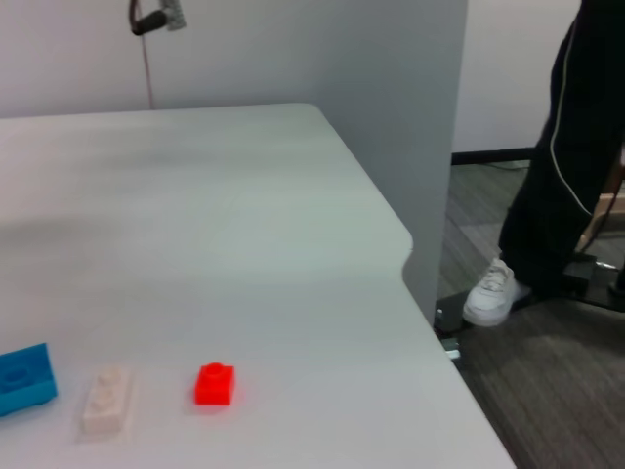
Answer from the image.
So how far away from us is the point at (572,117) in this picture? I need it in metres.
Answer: The point at (572,117) sits about 1.223 metres away.
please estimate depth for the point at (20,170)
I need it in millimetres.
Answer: Depth: 543 millimetres.
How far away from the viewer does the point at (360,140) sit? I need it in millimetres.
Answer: 796 millimetres from the camera.
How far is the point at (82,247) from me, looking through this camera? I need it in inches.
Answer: That's 15.9 inches.
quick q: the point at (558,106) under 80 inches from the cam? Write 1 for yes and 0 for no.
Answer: 1
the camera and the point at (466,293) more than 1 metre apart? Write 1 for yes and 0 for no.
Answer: 1
